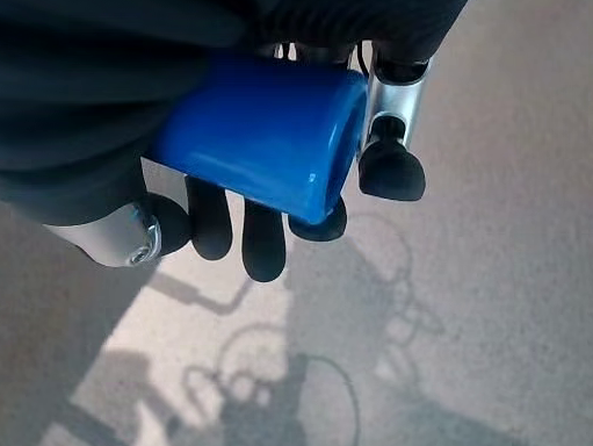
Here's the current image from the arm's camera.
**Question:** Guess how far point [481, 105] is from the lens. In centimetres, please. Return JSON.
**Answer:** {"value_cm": 54.6}

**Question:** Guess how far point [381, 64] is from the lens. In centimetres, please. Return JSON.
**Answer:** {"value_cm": 12.5}

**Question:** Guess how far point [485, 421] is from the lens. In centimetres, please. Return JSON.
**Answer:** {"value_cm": 36.9}

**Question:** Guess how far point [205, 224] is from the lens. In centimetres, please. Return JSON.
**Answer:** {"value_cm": 12.9}

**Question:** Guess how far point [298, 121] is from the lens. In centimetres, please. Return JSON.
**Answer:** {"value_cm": 8.0}

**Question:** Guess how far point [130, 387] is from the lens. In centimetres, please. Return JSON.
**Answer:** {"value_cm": 36.0}

